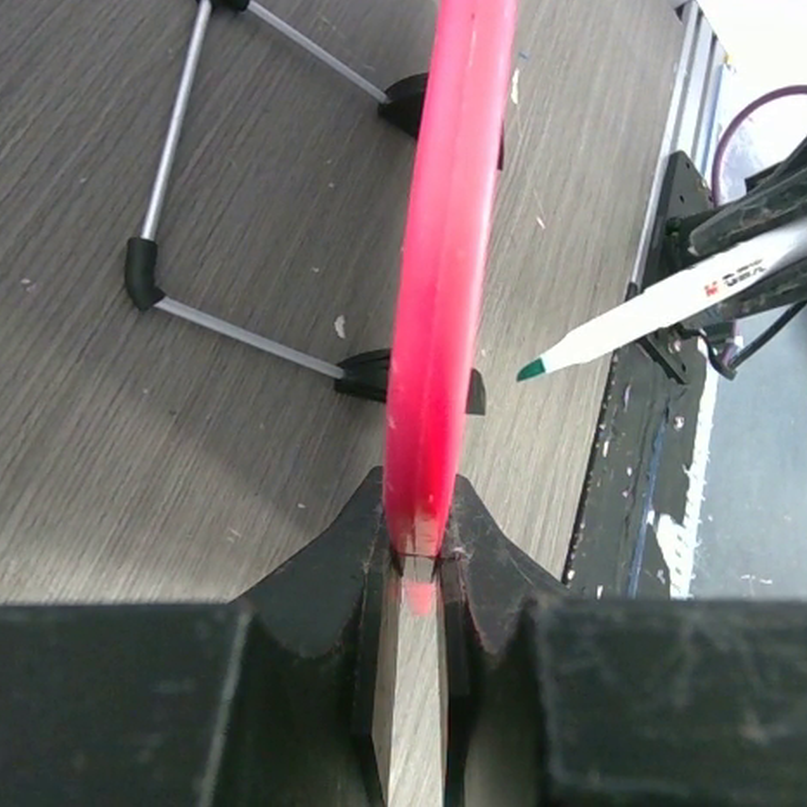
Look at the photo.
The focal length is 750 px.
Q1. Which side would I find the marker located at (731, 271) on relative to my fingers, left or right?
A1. I'd say right.

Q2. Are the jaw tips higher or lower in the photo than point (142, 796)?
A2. The jaw tips are higher in the photo.

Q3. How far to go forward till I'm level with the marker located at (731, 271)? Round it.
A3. Still 5 centimeters.

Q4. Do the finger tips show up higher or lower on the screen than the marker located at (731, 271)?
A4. In the picture, the finger tips appear lower than the marker located at (731, 271).

